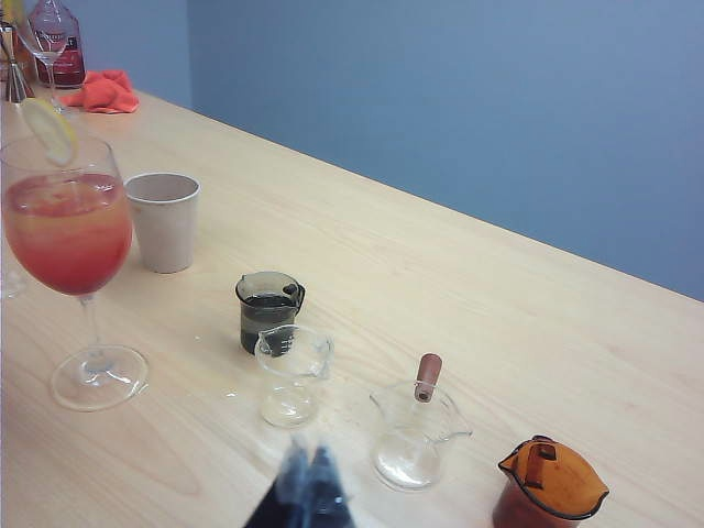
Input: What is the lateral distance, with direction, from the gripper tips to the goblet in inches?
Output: Left: 7.1in.
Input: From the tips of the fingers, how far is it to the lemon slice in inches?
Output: Approx. 13.2in.
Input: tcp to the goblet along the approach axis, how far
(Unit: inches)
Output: Approx. 8.4in.
